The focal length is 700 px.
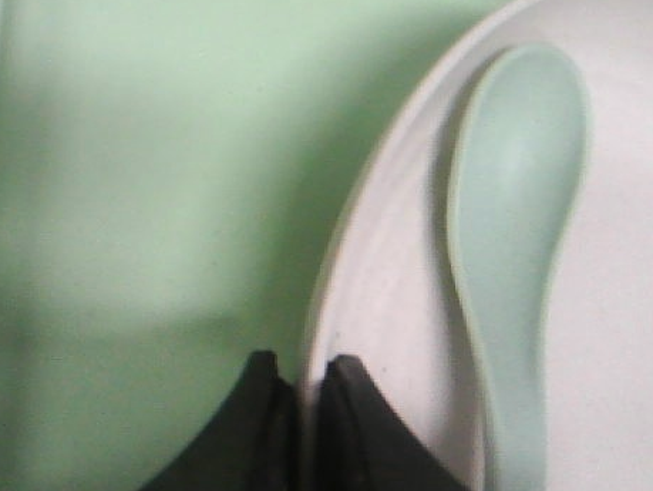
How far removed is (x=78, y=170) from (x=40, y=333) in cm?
3.2

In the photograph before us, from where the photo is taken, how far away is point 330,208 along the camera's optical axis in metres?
0.168

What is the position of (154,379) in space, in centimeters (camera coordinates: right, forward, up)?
(-3.4, 13.7, -2.6)

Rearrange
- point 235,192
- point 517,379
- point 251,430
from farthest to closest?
point 517,379 > point 235,192 > point 251,430

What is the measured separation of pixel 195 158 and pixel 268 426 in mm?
72

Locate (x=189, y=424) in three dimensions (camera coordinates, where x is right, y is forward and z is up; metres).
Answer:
(-0.027, 0.139, -0.036)

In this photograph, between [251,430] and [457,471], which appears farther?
[457,471]

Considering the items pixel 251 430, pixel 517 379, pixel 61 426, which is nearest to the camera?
pixel 251 430

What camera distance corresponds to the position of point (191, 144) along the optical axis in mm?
149

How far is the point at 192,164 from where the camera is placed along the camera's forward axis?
14.9 centimetres

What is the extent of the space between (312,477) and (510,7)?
105mm

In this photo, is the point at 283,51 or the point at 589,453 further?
the point at 589,453

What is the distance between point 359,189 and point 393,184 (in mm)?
27

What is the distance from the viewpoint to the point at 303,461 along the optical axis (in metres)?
0.113

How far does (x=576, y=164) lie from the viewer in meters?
0.186

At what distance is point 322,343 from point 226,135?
5.8 cm

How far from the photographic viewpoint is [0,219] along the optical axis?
0.397 feet

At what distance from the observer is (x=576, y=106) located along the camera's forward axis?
0.182 m

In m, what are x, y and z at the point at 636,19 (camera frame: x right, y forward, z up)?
(0.079, 0.182, 0.058)

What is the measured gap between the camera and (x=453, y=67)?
14.8 centimetres

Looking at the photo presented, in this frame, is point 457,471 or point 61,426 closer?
point 61,426

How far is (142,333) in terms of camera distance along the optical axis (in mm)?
137

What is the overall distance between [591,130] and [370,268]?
8.1cm
